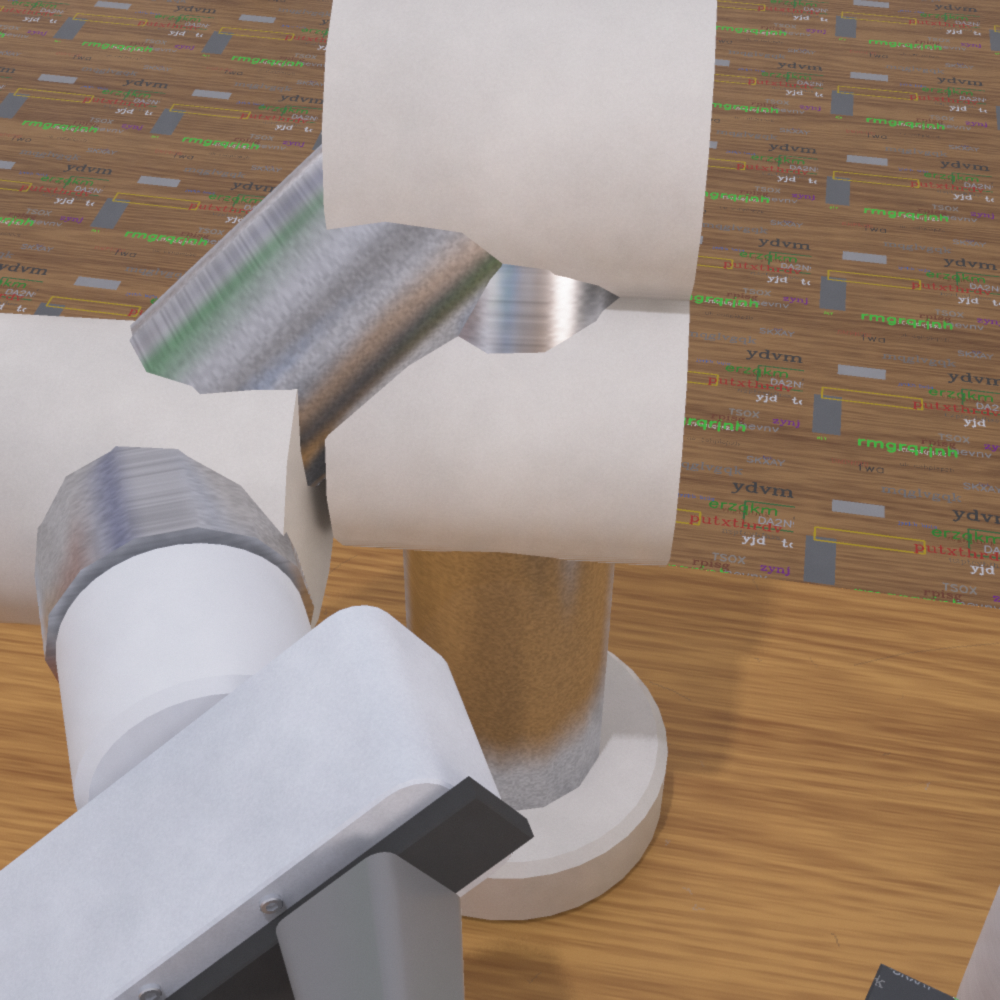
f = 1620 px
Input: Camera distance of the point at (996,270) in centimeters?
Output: 196.4 cm
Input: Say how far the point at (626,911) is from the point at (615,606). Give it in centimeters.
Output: 15.2 cm
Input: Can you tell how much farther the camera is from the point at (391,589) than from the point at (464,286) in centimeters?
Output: 26.8 cm
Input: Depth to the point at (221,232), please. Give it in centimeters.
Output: 200.7 cm
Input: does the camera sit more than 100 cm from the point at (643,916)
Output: No
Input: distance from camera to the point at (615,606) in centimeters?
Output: 70.6 cm
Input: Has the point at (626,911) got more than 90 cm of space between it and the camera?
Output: No
